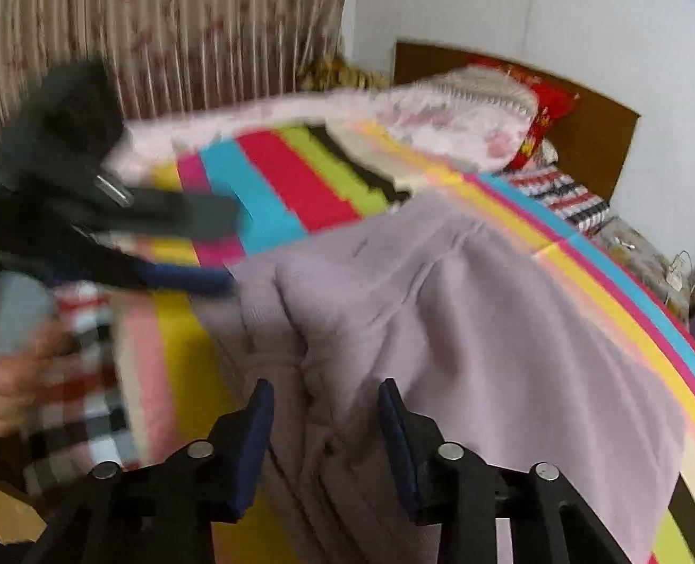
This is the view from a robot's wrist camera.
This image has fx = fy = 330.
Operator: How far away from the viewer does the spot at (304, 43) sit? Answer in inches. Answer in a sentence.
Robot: It's roughly 72.8 inches from the lens.
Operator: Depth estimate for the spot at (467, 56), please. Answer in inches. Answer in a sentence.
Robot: Its depth is about 54.8 inches.
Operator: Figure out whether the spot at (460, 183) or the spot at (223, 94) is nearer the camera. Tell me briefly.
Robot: The spot at (460, 183), by the look of it.
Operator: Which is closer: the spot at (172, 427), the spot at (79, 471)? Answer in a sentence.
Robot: The nearer one is the spot at (172, 427).
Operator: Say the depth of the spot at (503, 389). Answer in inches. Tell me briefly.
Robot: Roughly 5.5 inches.
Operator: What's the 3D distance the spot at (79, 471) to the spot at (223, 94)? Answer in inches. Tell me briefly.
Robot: 85.4 inches or so.
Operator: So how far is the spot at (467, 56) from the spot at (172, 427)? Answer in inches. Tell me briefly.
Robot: About 77.2 inches.
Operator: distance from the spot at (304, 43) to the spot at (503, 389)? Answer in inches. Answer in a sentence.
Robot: The distance is about 96.8 inches.
